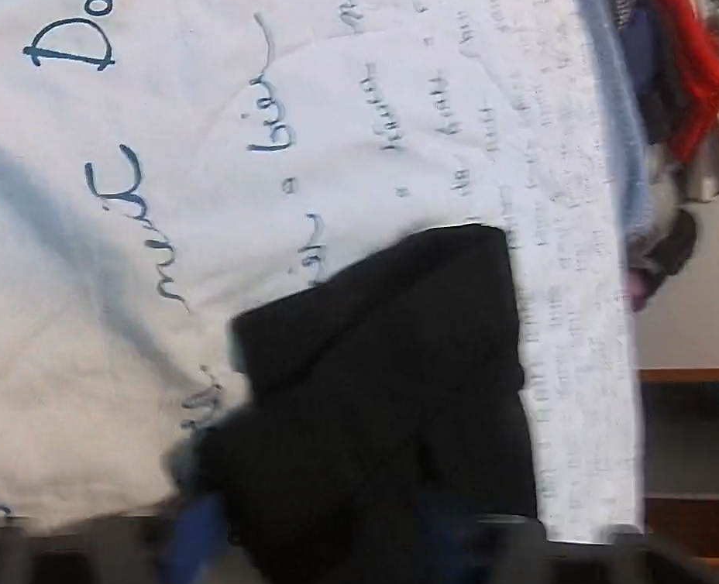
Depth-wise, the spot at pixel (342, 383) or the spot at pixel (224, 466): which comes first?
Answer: the spot at pixel (224, 466)
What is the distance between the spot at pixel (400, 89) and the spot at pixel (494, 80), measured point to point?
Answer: 146mm
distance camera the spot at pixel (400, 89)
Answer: 255mm
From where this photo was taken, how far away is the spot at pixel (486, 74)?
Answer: 360mm
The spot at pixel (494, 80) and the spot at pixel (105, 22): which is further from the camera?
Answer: the spot at pixel (494, 80)
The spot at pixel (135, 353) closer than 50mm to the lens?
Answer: nope
